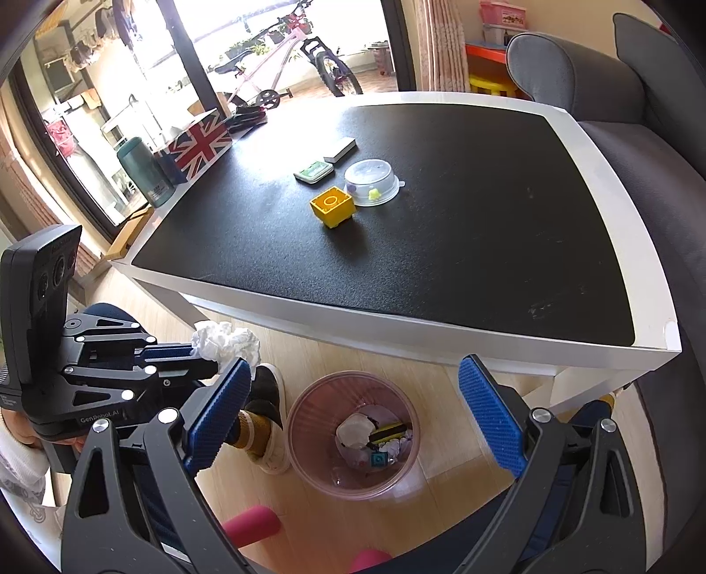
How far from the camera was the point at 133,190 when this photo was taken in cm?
200.3

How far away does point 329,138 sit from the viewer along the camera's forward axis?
393 millimetres

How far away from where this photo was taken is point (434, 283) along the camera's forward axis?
0.201 metres

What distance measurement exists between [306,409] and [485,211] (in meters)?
0.405

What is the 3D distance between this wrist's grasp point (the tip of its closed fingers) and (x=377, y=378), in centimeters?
30.2

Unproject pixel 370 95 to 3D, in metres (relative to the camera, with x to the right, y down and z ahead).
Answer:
(0.041, -0.430, 0.500)

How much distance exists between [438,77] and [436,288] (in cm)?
138.6

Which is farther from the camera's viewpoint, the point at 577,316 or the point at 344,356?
the point at 344,356

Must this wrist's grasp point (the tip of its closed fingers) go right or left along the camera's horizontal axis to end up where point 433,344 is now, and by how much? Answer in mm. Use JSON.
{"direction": "right", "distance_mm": 62}

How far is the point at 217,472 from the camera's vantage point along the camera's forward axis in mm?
534

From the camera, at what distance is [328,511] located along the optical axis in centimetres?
44.9

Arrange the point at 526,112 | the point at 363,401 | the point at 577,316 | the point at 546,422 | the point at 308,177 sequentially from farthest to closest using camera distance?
the point at 363,401 → the point at 526,112 → the point at 308,177 → the point at 577,316 → the point at 546,422

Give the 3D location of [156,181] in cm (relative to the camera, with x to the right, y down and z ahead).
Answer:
(-39.3, -21.2, 41.2)

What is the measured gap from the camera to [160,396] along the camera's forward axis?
0.126 meters

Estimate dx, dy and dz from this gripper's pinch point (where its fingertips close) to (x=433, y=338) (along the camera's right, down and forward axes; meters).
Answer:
(0.061, 0.002, 0.068)

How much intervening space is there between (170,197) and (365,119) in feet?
1.363

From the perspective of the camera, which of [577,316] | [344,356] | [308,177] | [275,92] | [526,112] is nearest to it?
[577,316]

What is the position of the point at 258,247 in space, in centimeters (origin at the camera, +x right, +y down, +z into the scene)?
(-9.9, -4.1, 27.2)

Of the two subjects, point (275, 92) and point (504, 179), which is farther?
point (275, 92)

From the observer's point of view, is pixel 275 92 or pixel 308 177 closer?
pixel 308 177

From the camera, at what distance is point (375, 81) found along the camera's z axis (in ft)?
6.517

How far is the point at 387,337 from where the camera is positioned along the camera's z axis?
21.7 centimetres

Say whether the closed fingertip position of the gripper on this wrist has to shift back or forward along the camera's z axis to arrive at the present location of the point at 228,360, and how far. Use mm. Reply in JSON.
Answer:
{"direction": "forward", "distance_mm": 36}

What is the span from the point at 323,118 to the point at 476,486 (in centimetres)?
82.3

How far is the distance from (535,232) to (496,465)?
0.508 metres

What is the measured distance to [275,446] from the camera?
19.67 inches

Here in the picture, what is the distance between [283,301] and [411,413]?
264 mm
